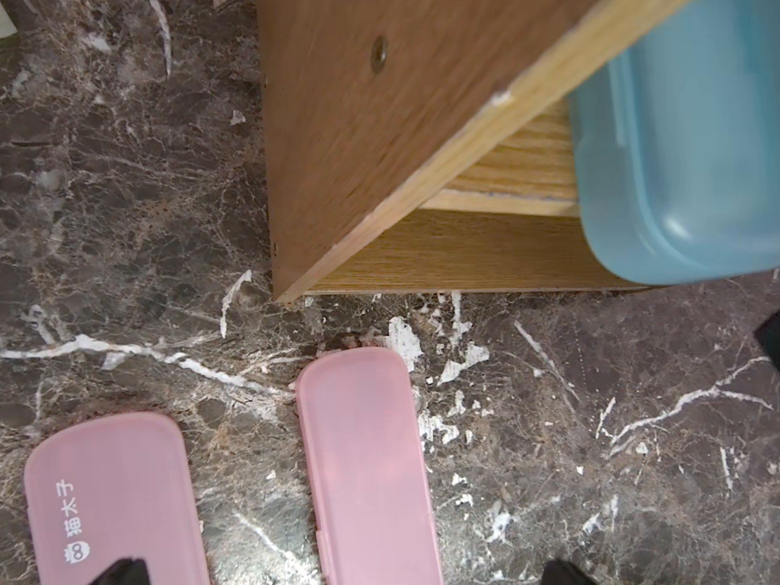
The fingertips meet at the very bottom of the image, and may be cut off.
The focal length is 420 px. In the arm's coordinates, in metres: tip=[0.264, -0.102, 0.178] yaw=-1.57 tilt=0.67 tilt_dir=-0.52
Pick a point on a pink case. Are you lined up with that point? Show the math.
Pink case: pixel (366, 467)
Going straight down, the gripper lands at: (240, 462)
Gap right in the image ≈ 0.075 m
Gap up in the image ≈ -0.005 m
Image right, in the arm's axes = (cos(yaw), sin(yaw)) = (cos(-1.57), sin(-1.57)) = (0.001, -1.000)
Image up, in the arm's axes = (-sin(yaw), cos(yaw)) = (1.000, 0.001)
Move = gap right × image right + gap up × image up = 0.075 × (0.001, -1.000) + (-0.005) × (1.000, 0.001) = (-0.005, -0.075) m
Goal = tip + move = (0.264, -0.102) + (-0.005, -0.075) = (0.259, -0.177) m
Length of the move = √((-0.005)² + (-0.075)²) = 0.075 m
Lined up (within 0.02 m)? 0.075 ≥ 0.02, so no
